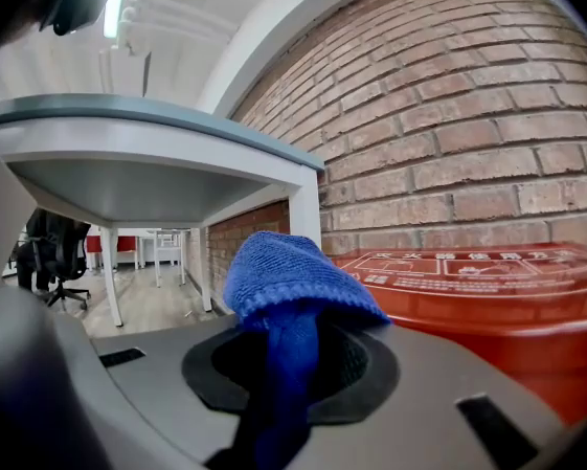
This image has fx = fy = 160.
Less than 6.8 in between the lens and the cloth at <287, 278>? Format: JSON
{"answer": true}
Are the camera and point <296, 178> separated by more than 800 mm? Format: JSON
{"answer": false}
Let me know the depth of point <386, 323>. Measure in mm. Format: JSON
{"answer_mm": 71}
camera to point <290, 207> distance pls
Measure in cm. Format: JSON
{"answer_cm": 35.8}
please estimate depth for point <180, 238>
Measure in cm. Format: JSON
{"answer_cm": 197.9}
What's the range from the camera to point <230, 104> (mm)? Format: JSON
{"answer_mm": 782}
